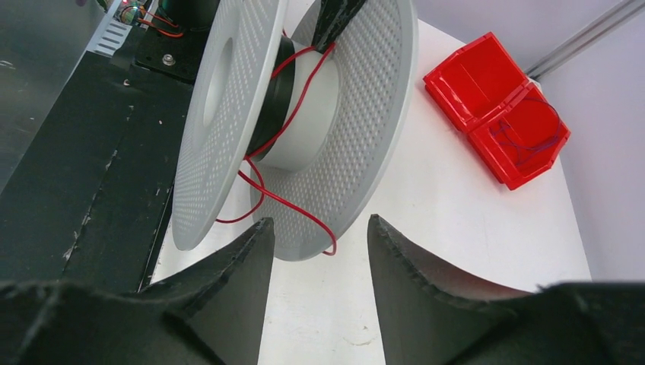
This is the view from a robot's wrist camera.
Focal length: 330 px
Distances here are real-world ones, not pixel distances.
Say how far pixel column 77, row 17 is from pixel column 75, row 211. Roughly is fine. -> Approximately 234 millimeters.
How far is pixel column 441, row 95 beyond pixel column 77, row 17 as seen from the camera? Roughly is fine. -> Approximately 179 millimeters.
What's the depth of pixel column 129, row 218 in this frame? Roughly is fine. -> Approximately 317 millimeters.
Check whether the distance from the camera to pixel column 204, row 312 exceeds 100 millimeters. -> No.
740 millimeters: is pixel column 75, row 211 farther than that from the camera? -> No.
